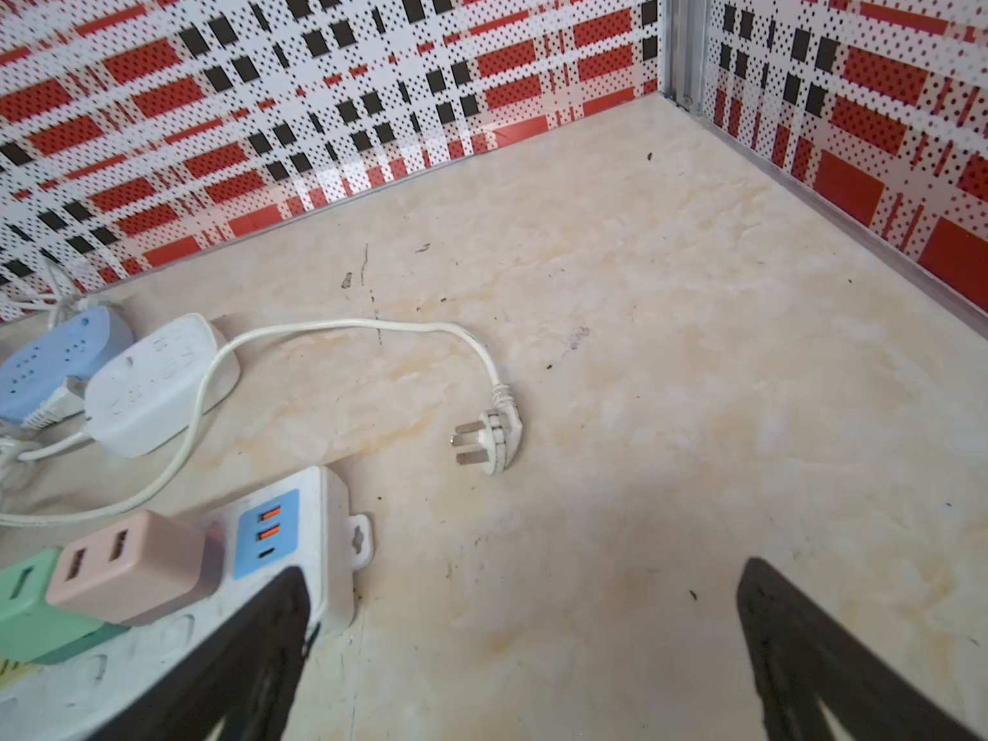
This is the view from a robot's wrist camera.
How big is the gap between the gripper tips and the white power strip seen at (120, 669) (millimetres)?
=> 224
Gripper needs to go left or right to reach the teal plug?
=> left
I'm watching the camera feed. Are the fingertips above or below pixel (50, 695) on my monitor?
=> above
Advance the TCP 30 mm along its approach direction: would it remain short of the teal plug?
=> yep
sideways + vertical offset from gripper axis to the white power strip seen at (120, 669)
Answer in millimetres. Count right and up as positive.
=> (-179, -124)
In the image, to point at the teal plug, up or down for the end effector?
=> down
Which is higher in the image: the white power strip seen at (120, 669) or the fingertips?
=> the fingertips
